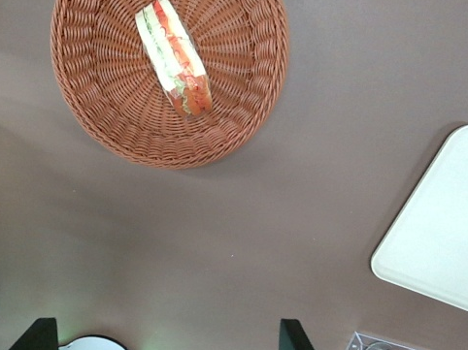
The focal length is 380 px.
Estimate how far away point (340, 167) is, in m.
0.550
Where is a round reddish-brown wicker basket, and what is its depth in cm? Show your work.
Position in the image: (100, 121)
Edge pixels: (53, 67), (286, 67)
Apparent span = 286 - 53 = 233 px
True span ~ 29.1 cm
Depth = focal length * true span / apparent span = 380 * 29.1 / 233 = 47.5 cm
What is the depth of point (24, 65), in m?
0.531
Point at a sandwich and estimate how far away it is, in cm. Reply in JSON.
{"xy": [173, 54], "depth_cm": 40.9}
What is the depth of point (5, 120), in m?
0.563
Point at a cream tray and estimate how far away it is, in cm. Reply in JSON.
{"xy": [458, 241], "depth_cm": 57.8}
